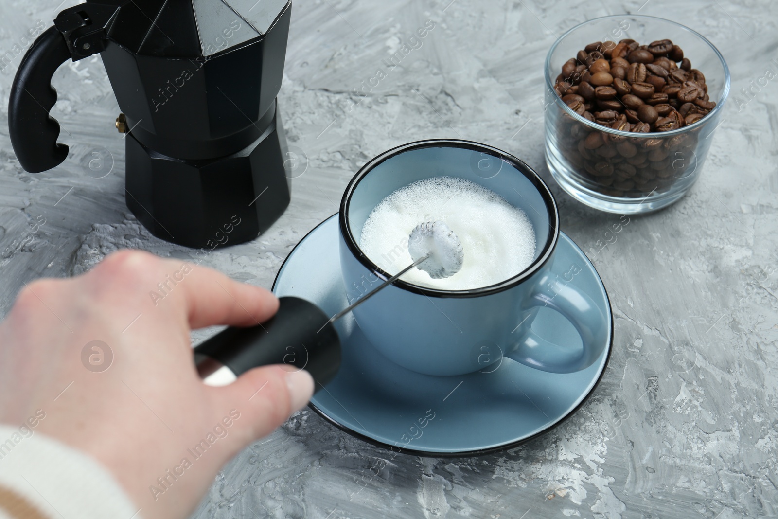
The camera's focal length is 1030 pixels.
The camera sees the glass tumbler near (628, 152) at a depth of 19.2 inches.
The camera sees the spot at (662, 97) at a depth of 19.7 inches.
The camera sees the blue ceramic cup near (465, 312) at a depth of 15.2 inches.
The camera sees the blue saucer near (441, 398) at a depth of 16.5 inches.
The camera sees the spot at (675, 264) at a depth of 19.7 inches.
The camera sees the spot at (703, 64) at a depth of 21.3 inches.
